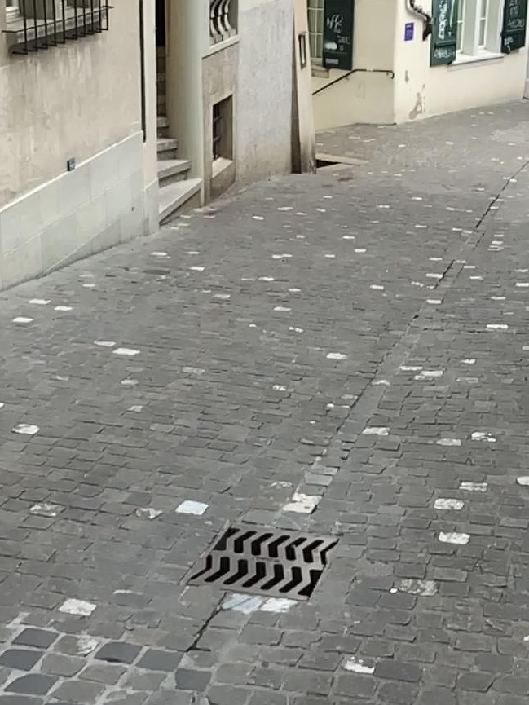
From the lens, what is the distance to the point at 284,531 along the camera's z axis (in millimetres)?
4163

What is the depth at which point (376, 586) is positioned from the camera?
377 cm

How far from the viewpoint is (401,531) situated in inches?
165

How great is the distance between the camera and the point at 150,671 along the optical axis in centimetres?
323

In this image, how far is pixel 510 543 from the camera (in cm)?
409
